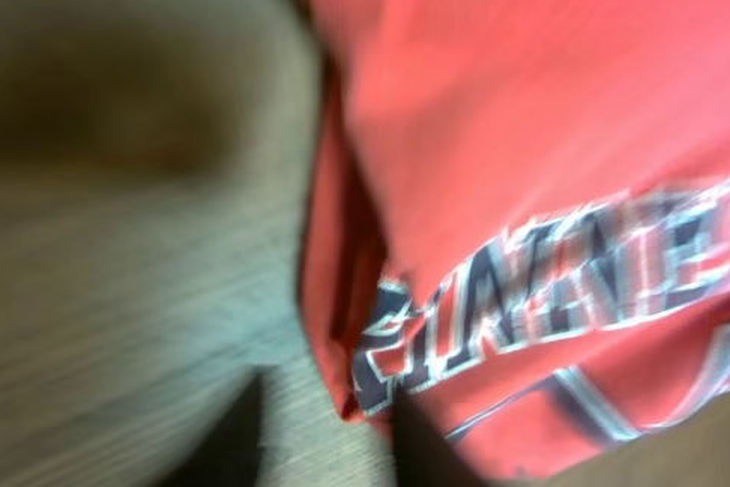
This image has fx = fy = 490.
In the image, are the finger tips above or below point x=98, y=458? above
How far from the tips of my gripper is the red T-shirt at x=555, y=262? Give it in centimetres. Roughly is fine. 8
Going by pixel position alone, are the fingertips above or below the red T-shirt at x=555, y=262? below
